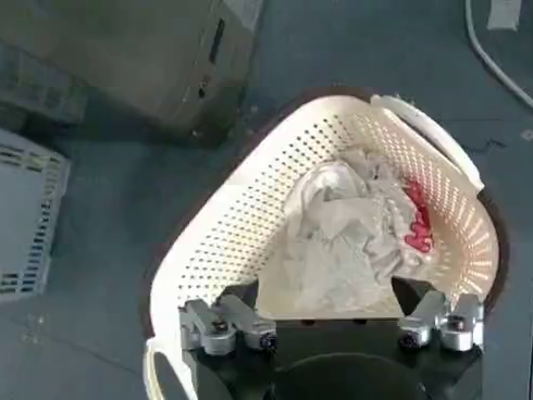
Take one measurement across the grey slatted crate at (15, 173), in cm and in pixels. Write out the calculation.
Real size ≈ 36.5 cm
Edges: (16, 135), (16, 299)
Size in pixels = 299 − 135 = 164 px
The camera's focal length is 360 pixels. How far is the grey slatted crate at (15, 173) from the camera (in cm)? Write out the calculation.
Distance = focal length × real size ÷ size in pixels = 360 × 36.5 ÷ 164 = 80.1 cm
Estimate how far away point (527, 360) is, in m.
0.42
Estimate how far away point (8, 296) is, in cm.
77.9
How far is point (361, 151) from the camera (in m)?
0.48
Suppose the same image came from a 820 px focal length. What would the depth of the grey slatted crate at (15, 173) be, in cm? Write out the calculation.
Distance = focal length × real size ÷ size in pixels = 820 × 36.5 ÷ 164 = 182.5 cm
